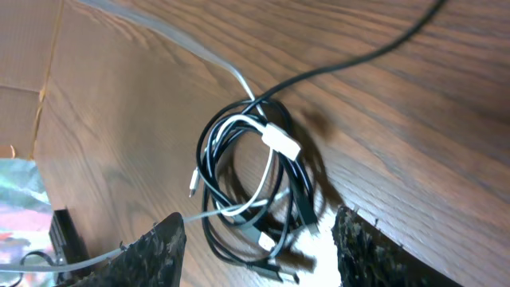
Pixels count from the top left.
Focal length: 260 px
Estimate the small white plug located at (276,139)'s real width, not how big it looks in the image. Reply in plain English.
Looks like 14 mm.
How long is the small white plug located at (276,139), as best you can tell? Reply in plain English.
Looks like 29 mm.
